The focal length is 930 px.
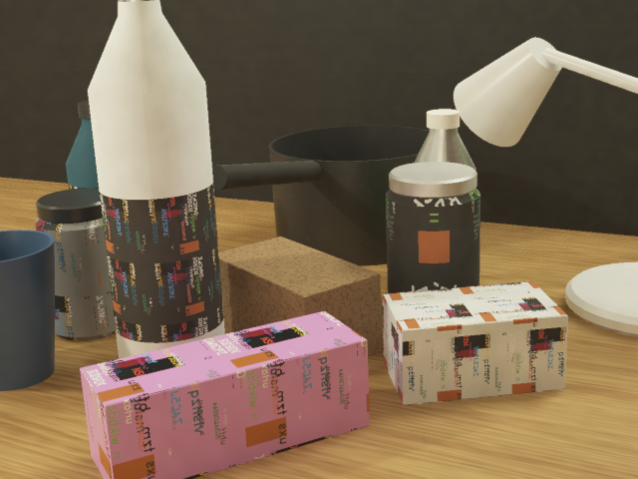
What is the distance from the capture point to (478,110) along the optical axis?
901 mm

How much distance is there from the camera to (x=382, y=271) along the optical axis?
976 mm

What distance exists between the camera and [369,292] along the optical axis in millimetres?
760

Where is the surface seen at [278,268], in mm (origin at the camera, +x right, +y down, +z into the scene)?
(-34, 25, 784)

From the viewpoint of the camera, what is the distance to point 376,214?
3.208 feet

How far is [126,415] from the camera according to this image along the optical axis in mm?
574

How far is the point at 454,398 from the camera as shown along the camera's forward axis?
27.39 inches

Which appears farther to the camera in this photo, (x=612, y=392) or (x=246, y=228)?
(x=246, y=228)

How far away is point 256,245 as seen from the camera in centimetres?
84.7

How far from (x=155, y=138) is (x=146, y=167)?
22 millimetres

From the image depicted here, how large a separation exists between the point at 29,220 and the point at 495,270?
0.626 m

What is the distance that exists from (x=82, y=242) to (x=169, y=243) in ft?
0.450

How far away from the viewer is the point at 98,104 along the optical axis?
679 millimetres

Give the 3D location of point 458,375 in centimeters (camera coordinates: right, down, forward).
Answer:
(10.3, 10.1, 69.0)

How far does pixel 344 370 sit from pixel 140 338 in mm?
178

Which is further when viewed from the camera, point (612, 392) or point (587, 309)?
point (587, 309)

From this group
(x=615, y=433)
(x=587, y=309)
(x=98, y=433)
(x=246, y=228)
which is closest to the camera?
(x=98, y=433)
